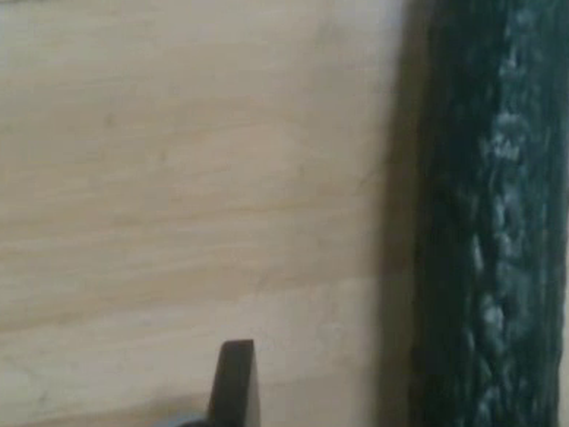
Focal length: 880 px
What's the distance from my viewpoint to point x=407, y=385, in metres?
0.223 m

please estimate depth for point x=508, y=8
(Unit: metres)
0.216 m

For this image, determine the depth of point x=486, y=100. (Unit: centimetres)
21.0 cm

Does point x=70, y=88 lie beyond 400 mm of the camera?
no

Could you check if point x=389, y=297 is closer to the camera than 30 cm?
yes

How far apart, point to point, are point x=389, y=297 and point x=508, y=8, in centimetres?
7.8 cm

